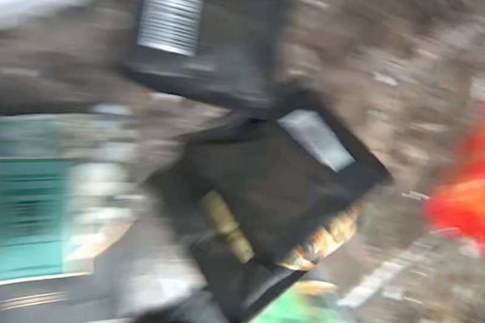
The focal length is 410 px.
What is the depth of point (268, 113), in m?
0.227
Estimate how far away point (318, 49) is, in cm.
24.8
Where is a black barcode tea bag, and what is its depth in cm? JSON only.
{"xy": [213, 11], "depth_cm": 21.7}
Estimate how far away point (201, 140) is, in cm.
21.2
